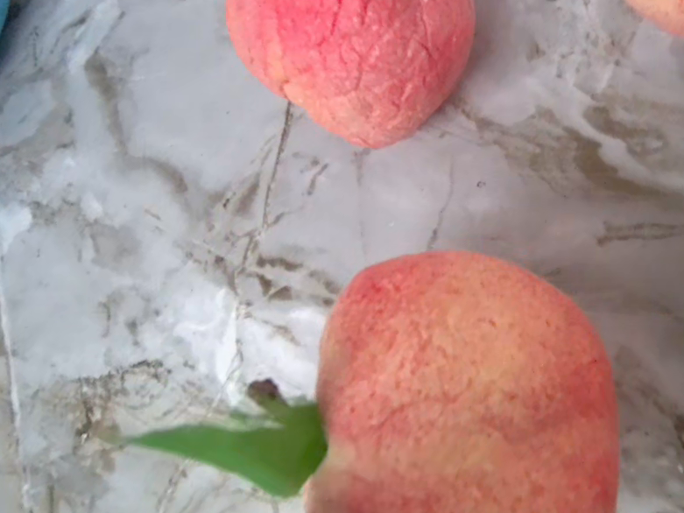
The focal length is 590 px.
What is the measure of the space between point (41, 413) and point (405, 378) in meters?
0.185

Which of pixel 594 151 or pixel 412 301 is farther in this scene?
pixel 594 151

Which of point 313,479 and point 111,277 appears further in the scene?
point 111,277

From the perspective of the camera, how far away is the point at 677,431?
130mm

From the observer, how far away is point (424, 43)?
135 mm

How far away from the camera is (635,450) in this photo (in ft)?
0.444

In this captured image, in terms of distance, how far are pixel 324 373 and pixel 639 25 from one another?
119 millimetres

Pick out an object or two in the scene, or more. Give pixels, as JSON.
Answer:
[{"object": "green leaf", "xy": [276, 452]}]

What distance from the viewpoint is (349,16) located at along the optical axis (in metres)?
0.128

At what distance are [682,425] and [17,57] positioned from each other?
27.3 cm

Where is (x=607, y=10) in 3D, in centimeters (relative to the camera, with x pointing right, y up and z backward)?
(7.3, 6.4, -15.1)

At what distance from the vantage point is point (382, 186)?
0.597 feet

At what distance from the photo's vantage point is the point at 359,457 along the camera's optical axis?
100 mm

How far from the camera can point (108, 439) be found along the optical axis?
22.6 cm

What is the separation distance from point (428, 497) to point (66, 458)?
0.177 meters

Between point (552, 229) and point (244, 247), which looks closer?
point (552, 229)

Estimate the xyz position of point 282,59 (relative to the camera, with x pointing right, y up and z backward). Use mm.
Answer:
(-11, 41, -140)

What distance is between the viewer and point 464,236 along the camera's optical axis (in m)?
0.166
